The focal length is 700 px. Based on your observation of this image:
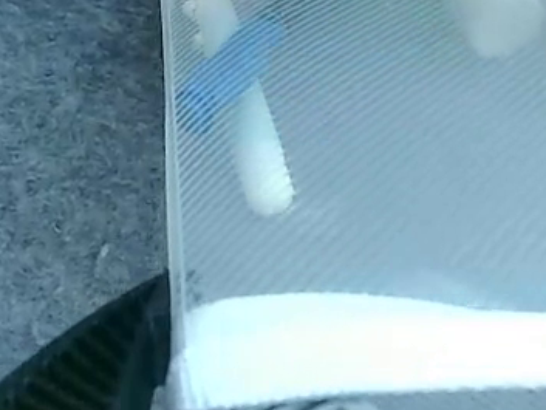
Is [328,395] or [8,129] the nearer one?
[328,395]

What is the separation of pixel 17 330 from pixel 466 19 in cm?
19.7

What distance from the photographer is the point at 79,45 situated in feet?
0.834

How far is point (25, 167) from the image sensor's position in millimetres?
258

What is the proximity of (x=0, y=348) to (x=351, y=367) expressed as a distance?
0.205 meters

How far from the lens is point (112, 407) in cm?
9.7

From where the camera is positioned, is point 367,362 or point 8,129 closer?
point 367,362

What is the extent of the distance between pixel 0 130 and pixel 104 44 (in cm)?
5.2

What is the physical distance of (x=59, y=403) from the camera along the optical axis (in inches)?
3.72

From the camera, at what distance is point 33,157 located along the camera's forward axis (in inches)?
10.14

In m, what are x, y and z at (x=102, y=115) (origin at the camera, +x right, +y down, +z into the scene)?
(-0.064, -0.034, 0.258)

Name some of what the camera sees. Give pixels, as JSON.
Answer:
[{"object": "white stick", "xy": [240, 119]}, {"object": "pouch", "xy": [426, 181]}]

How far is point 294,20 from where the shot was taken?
0.237 m

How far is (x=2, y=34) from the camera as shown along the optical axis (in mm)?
251

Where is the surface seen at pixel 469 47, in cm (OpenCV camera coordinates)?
(6.2, -5.0, 23.1)

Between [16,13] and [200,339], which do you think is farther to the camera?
[16,13]

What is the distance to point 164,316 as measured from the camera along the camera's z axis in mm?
121

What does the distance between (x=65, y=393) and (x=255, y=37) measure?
0.156m
